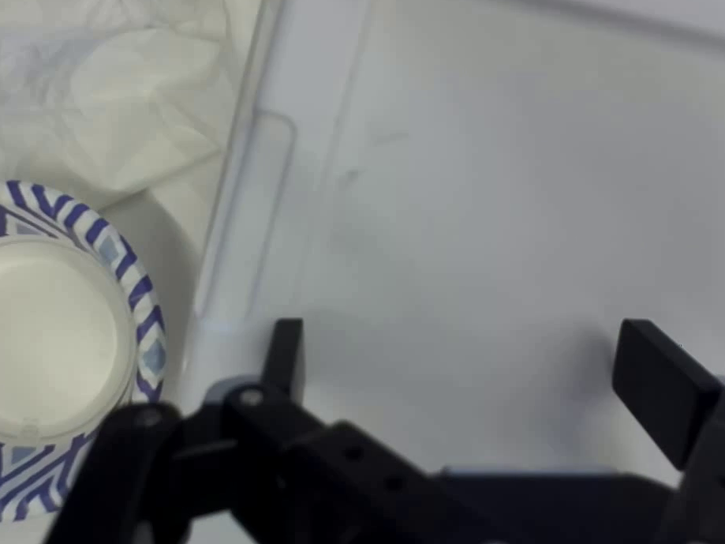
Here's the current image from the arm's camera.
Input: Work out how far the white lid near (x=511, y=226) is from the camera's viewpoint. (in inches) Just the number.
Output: 6.4
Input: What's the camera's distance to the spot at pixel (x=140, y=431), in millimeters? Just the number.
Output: 102
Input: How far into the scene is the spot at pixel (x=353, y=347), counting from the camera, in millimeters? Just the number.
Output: 166
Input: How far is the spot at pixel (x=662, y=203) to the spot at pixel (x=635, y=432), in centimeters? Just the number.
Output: 6.5
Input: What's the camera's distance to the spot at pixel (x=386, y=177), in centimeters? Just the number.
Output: 16.1
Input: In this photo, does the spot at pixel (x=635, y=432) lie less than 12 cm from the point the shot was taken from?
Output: No.
